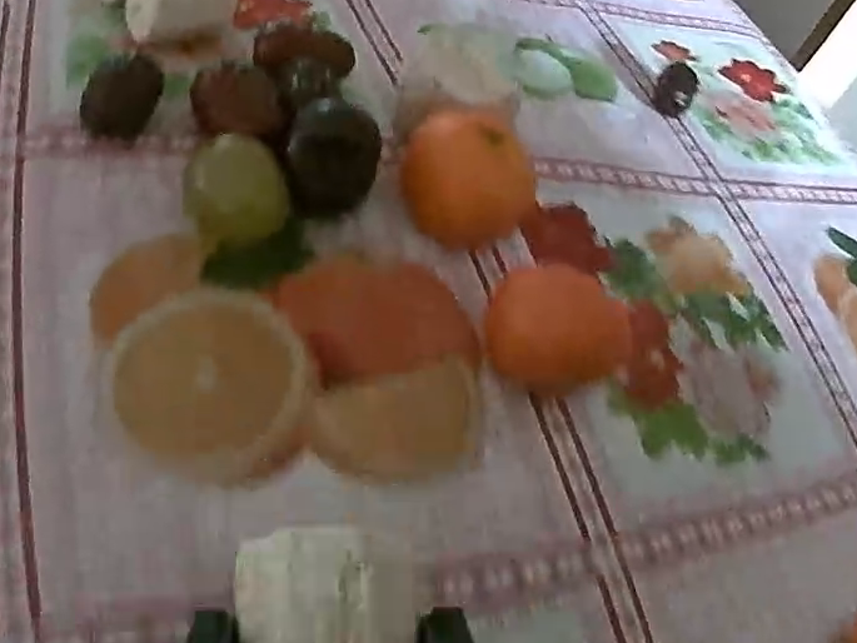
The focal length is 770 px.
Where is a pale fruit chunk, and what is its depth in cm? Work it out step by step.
Pixel: (324, 596)
Opposite edges: (241, 635), (416, 637)
Size in pixels = √((416 − 241)² + (637 − 635)²) = 175 px
True size ≈ 2.6 cm
Distance from the camera = focal length × true size / size in pixels = 770 × 2.6 / 175 = 11.4 cm
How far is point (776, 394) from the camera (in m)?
0.204
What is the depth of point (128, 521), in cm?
13.5
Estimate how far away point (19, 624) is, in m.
0.120
